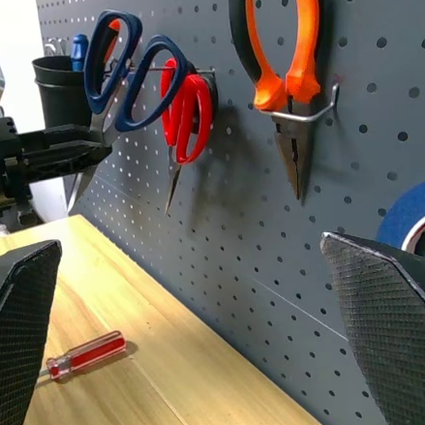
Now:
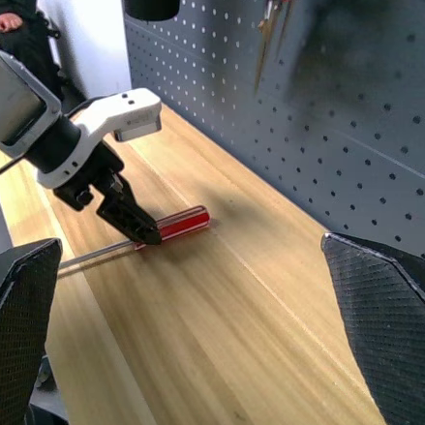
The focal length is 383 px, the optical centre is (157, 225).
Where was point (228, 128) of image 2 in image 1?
[148, 251]
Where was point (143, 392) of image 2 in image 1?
out of view
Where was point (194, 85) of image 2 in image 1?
[117, 213]
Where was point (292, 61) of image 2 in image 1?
[189, 203]
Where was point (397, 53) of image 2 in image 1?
[258, 207]
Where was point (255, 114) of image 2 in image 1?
[167, 242]
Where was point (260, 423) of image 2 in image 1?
out of view
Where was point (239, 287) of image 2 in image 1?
[149, 413]
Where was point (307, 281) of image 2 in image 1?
[212, 403]
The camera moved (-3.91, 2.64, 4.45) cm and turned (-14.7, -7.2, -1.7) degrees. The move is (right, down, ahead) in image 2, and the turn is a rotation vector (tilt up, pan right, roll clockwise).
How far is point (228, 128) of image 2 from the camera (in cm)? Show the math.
Same point in image 1: (148, 251)
Lens distortion: small
Corrected for the turn = (148, 251) rotated by (14.7, 7.2, 1.7) degrees = (197, 152)
Shift in x = 197 − 228 = -31 px
Pixels from centre = 197 − 157 = 40 px
Depth = (focal length × move right − pixels from centre × move ahead) / shift = (383 × (-3.91) − 40 × 4.45) / (-31) = (-1497.53 − 178) / (-31) = -1675.53 / (-31) = 54.0 cm
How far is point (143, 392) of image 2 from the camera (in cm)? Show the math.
Same point in image 1: out of view, so can't triangulate
Estimated depth ≈ 28.7 cm
